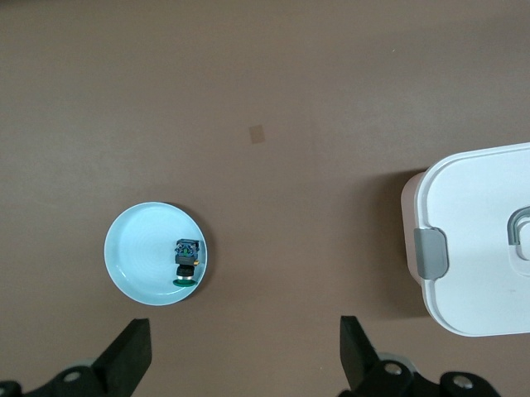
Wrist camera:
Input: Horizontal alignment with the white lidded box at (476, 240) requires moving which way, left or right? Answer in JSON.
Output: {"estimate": "right"}
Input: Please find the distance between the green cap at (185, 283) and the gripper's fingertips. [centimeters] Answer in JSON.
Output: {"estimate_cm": 41.1}
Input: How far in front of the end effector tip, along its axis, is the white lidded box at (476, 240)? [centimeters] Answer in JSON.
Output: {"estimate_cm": 22.7}
